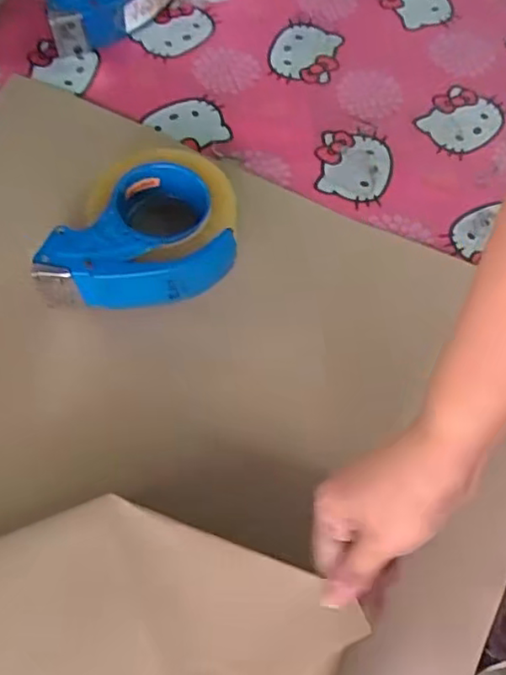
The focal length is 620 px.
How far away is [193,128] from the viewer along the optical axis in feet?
2.03

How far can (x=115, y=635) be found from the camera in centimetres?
38.3

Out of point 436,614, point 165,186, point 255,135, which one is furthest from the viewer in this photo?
point 255,135

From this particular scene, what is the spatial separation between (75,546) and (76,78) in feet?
1.52

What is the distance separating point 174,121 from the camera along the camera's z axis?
0.62 metres

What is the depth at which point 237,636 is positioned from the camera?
37.4 centimetres

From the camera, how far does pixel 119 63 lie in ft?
2.13

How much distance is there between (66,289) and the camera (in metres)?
0.51

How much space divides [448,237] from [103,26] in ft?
1.32

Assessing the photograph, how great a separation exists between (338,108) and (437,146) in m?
0.11

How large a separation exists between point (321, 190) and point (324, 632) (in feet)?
1.27

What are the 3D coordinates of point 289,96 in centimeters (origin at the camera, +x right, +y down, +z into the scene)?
(3.7, -24.4, 63.8)

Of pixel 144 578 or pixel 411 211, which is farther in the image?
pixel 411 211

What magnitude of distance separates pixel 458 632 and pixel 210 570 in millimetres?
192

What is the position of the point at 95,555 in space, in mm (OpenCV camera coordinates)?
(-101, 140, 398)

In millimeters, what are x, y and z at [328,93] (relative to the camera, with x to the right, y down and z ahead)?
(77, -248, 639)

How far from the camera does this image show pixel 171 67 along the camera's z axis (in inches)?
25.62

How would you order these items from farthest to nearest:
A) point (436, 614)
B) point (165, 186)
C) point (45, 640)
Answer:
point (165, 186), point (436, 614), point (45, 640)

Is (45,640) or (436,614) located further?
(436,614)

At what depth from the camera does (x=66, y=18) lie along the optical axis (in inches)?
24.38

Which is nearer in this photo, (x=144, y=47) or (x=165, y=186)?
(x=165, y=186)

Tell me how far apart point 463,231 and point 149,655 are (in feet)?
1.43

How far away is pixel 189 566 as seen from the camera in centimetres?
39.1
